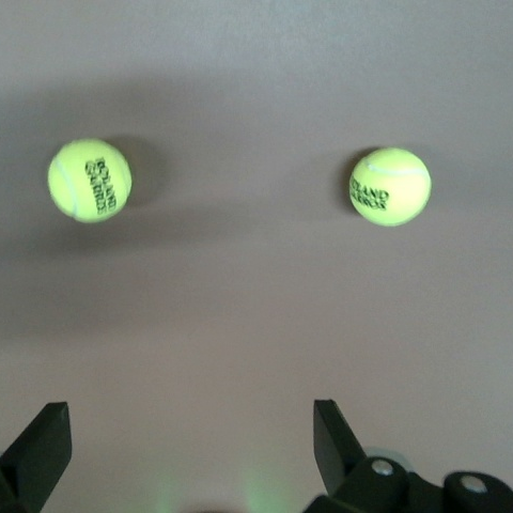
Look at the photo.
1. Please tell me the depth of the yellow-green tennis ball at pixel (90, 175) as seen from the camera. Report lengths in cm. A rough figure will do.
33 cm or so.
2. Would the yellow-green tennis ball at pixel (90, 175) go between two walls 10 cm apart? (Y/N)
Y
